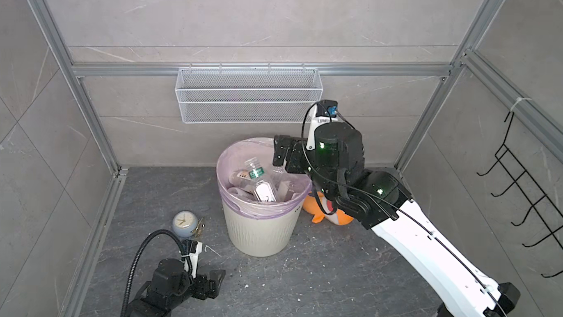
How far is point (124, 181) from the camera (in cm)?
119.9
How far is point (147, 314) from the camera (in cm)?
60.2
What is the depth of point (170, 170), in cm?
121.3
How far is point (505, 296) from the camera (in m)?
0.418
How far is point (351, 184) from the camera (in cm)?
47.6
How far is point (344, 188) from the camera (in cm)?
47.2
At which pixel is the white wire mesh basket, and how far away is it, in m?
(209, 99), 0.952 m
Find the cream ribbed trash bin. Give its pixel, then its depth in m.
(274, 234), 0.852 m
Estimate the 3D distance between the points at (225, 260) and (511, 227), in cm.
76.4
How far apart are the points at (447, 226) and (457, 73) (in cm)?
48.1
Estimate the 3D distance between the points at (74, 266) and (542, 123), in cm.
133.9
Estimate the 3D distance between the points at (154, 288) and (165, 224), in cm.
43.3
